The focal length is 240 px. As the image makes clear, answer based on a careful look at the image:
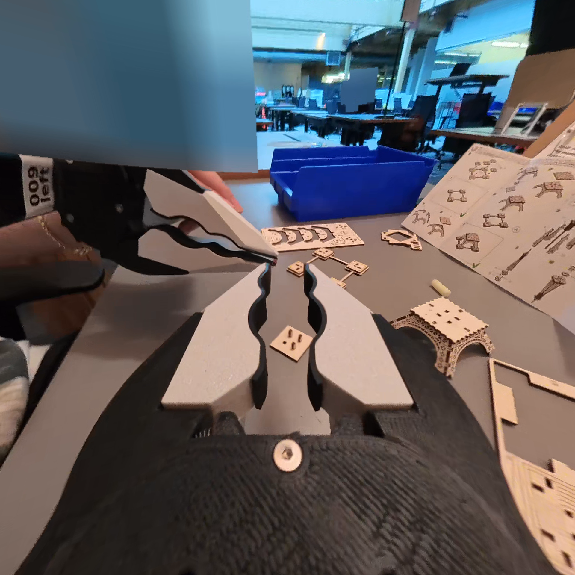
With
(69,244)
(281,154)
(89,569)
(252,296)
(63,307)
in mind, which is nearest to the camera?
(89,569)

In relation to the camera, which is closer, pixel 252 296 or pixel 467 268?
pixel 252 296

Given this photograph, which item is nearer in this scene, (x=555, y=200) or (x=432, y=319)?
(x=432, y=319)

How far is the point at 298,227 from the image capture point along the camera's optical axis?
17.72 inches

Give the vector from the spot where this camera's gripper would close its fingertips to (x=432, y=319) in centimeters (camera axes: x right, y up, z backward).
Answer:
(13.4, -4.4, -7.0)

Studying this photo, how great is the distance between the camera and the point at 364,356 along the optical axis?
7.6 cm

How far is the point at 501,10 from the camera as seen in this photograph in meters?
4.370

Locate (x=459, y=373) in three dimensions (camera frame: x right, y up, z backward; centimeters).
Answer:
(15.2, -7.6, -21.2)

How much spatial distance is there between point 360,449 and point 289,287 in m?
0.261

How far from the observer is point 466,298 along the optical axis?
0.967ft

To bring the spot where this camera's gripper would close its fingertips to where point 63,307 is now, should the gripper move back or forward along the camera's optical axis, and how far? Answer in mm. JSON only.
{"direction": "forward", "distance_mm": 623}

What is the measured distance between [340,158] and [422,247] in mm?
346

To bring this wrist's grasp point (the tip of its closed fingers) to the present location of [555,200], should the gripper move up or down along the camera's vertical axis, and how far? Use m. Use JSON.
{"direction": "up", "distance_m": 0.091}

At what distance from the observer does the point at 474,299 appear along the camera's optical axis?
0.293 metres

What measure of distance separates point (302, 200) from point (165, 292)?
0.285m

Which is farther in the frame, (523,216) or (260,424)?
(523,216)

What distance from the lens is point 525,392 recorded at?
0.198 metres

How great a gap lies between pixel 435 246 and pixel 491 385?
0.846ft

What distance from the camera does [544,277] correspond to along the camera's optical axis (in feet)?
0.910

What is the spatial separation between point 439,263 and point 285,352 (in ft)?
0.921

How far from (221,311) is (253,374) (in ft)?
0.109

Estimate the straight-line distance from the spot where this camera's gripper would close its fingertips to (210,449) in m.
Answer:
0.114

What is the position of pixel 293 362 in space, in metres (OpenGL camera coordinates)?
(0.006, -0.069, -0.220)

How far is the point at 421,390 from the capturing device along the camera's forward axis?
2.61 inches

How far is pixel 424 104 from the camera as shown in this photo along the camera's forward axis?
3.461m

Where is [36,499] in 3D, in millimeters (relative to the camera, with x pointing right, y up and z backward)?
(-149, -126, -143)

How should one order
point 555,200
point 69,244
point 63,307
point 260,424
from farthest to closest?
point 63,307 > point 555,200 > point 69,244 > point 260,424
